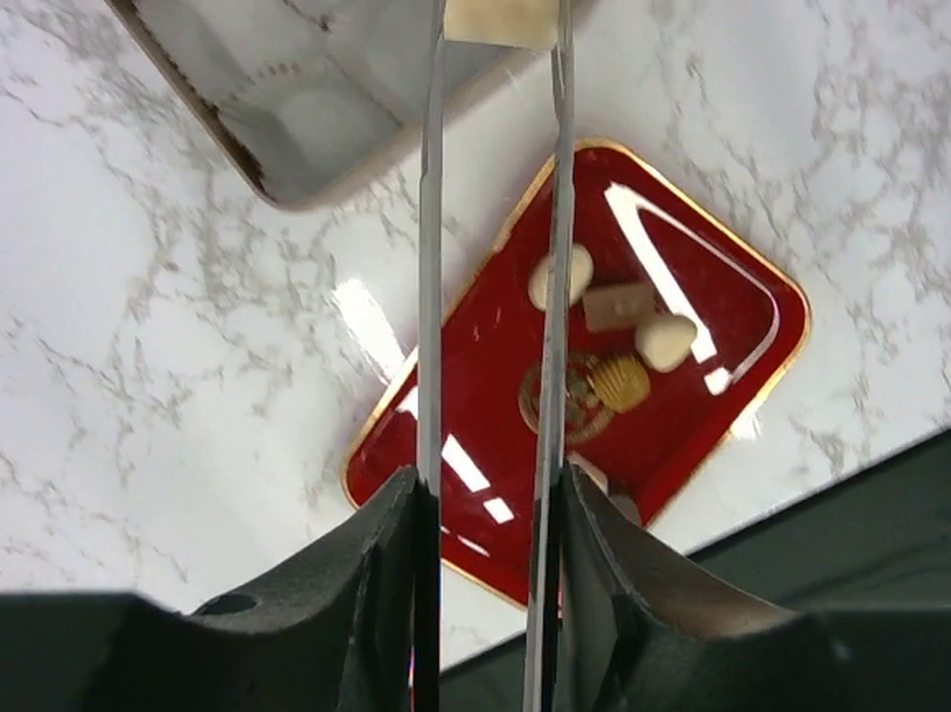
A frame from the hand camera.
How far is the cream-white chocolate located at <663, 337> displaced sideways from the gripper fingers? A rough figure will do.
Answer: Right: 9 cm.
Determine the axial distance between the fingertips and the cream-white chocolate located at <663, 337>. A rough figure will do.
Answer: Approximately 16 cm.
